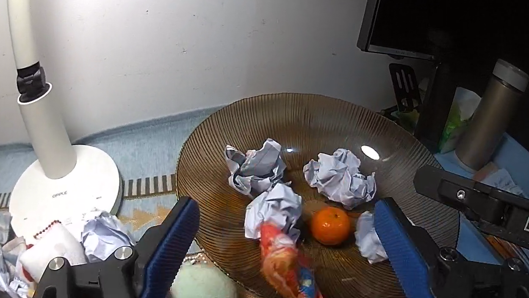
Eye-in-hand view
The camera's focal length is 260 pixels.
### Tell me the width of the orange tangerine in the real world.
4 centimetres.

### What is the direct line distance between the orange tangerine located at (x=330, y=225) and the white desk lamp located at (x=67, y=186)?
28 centimetres.

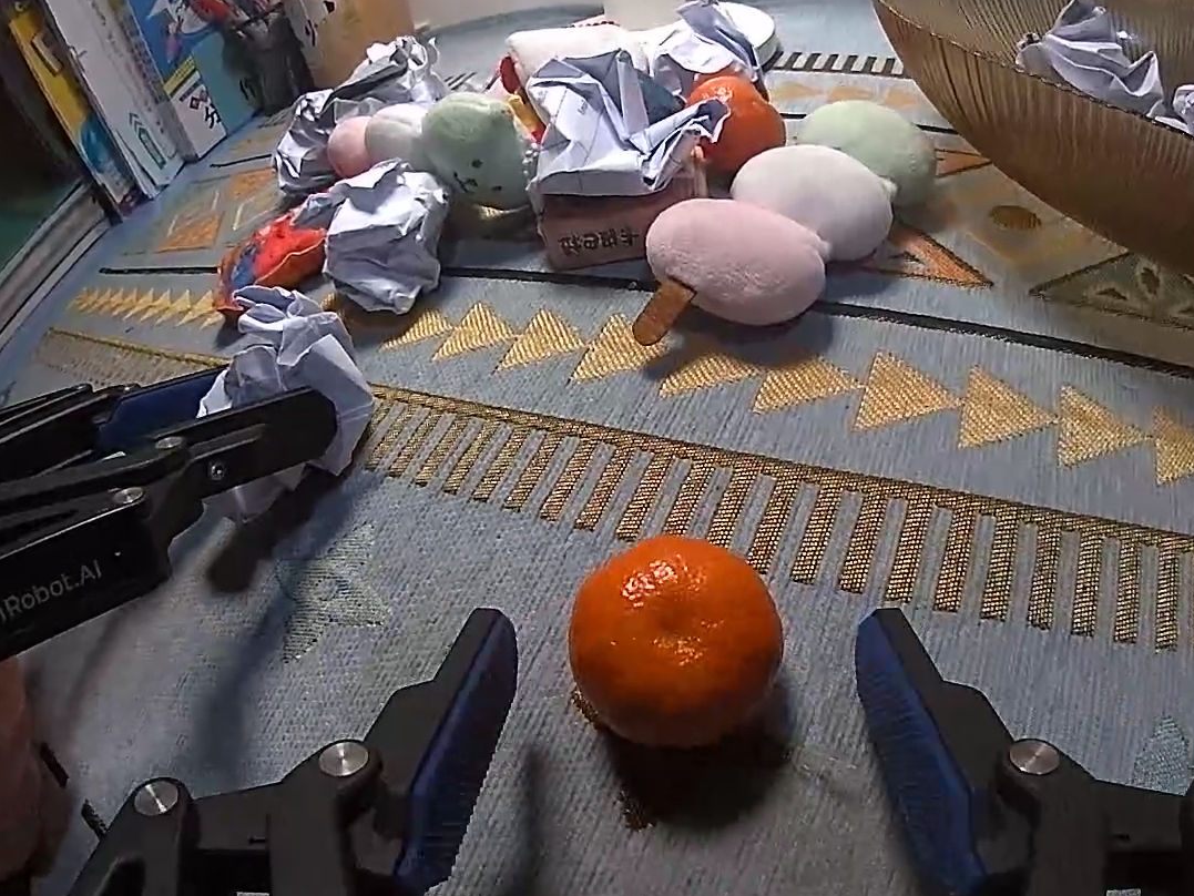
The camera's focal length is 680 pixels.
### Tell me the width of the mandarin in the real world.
4 centimetres.

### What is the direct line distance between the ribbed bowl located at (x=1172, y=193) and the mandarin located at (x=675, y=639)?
15 centimetres.

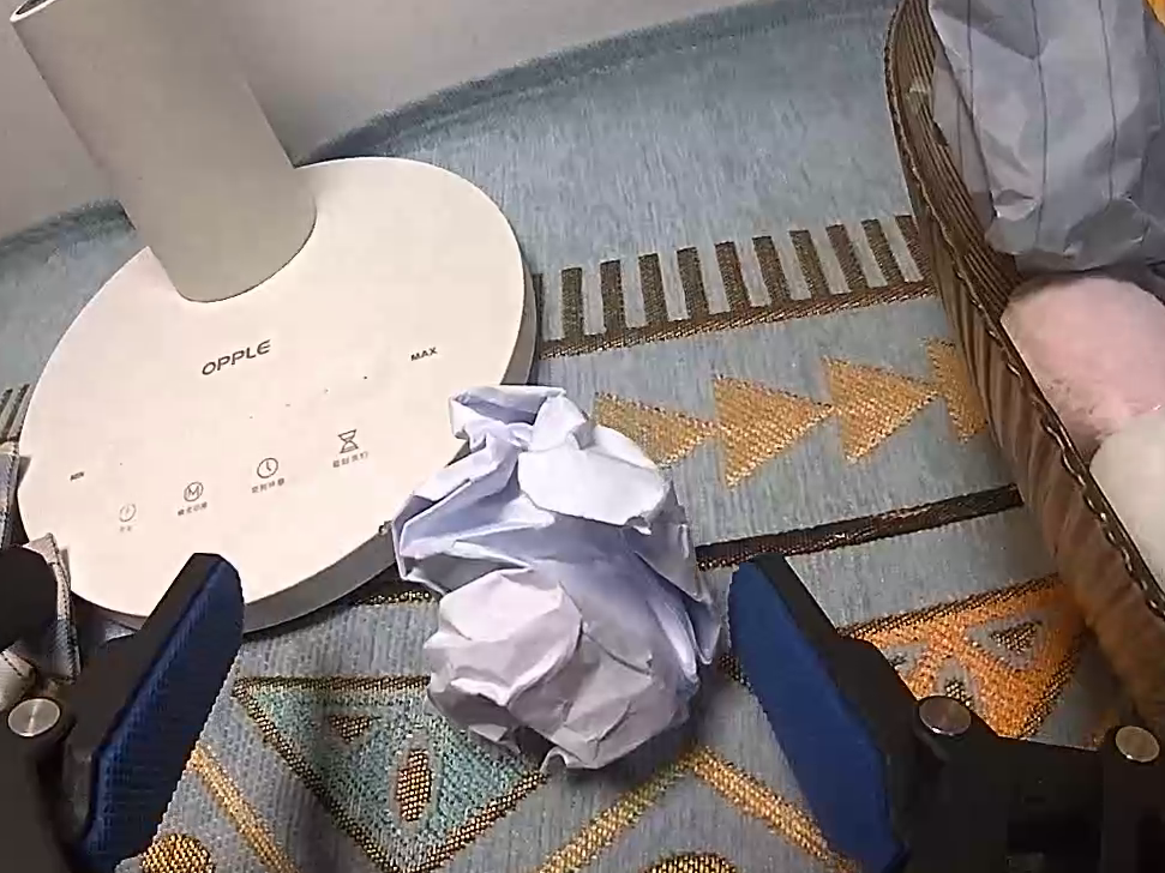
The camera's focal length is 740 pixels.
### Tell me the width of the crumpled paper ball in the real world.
3 centimetres.

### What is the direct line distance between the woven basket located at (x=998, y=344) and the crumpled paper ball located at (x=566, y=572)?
6 centimetres.

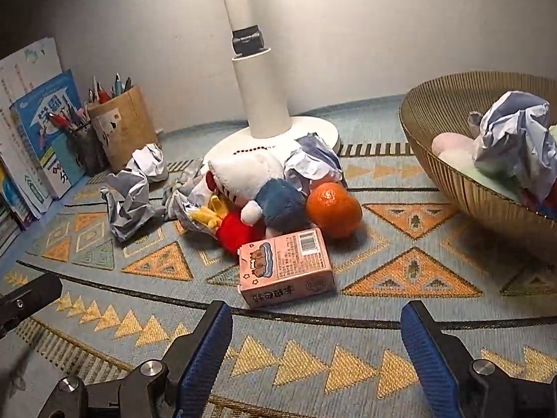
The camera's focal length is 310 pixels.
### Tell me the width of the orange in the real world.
4 centimetres.

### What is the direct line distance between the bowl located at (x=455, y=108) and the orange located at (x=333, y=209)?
18 centimetres.

